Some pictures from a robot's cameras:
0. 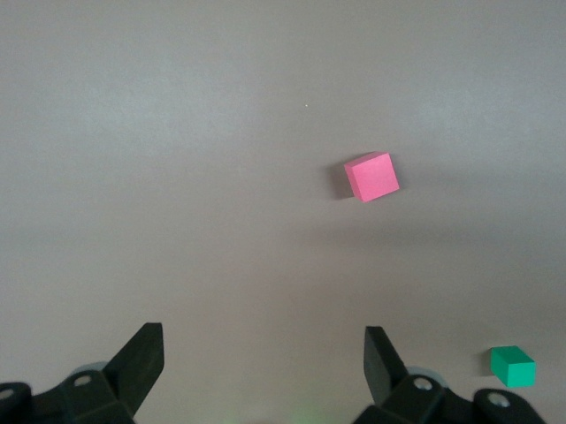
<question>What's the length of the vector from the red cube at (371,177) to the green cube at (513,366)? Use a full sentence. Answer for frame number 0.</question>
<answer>The red cube at (371,177) and the green cube at (513,366) are 0.439 meters apart.</answer>
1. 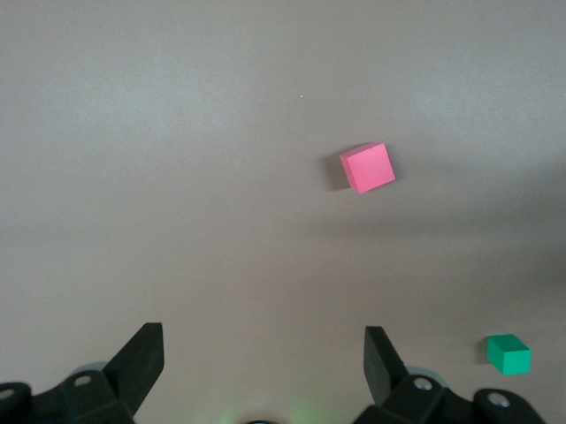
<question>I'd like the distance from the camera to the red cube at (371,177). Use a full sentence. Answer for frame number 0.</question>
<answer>The distance from the camera to the red cube at (371,177) is 0.517 meters.</answer>
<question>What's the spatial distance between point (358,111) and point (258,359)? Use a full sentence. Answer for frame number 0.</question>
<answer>The segment joining point (358,111) and point (258,359) has a length of 0.482 meters.</answer>
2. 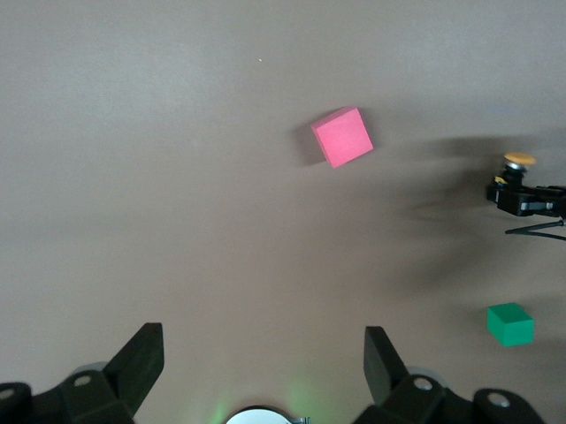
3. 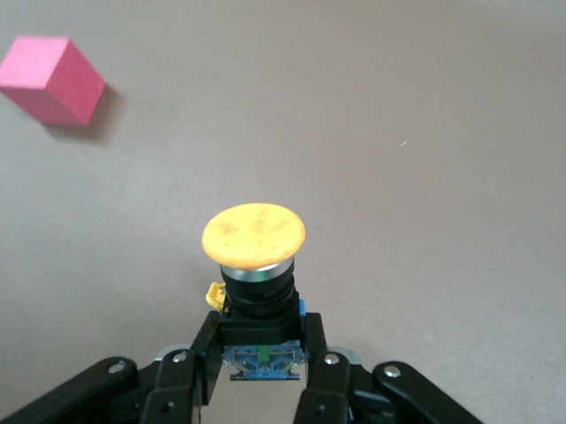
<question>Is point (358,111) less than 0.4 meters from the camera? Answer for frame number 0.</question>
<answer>No</answer>
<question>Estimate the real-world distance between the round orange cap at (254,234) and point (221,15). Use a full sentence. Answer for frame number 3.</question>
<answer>A string stretched from the round orange cap at (254,234) to point (221,15) would measure 0.366 meters.</answer>
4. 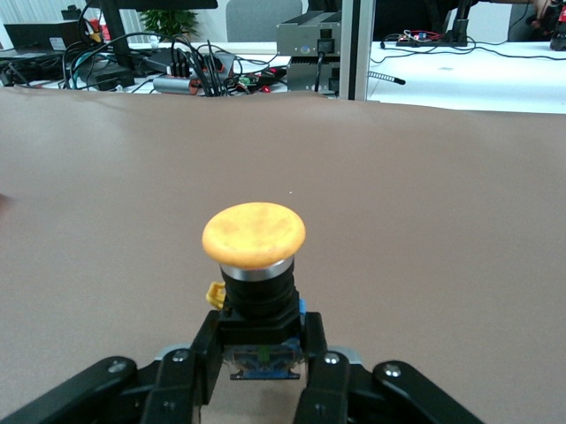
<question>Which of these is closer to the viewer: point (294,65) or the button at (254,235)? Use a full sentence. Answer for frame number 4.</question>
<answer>In the comparison between point (294,65) and the button at (254,235), the closer to the camera is the button at (254,235).</answer>
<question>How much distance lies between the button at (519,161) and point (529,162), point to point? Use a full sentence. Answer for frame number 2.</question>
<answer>The button at (519,161) and point (529,162) sit about 0.014 meters from each other.</answer>
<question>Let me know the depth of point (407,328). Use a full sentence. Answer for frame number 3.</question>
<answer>Point (407,328) is at a depth of 0.249 meters.</answer>
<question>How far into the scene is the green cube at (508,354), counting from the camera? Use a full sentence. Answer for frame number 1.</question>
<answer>The green cube at (508,354) sits 0.614 meters from the camera.</answer>
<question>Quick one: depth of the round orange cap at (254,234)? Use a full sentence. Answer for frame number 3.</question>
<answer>The distance between the lens and the round orange cap at (254,234) is 0.122 meters.</answer>
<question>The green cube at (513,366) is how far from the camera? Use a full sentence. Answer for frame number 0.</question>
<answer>The green cube at (513,366) has a depth from the camera of 0.607 meters.</answer>
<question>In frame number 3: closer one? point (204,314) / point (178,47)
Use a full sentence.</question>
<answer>Of point (178,47) and point (204,314), the one nearer the lens is point (204,314).</answer>
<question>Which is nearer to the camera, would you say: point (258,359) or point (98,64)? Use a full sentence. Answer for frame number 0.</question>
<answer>In the comparison between point (258,359) and point (98,64), the closer to the camera is point (98,64).</answer>
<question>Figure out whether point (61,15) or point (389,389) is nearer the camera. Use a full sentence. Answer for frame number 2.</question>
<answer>Between point (389,389) and point (61,15), the lens is nearest to point (389,389).</answer>
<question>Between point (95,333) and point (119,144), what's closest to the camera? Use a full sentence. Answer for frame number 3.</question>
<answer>Between point (95,333) and point (119,144), the lens is nearest to point (95,333).</answer>
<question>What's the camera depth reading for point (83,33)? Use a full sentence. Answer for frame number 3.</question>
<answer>The photo places point (83,33) at a depth of 0.410 meters.</answer>
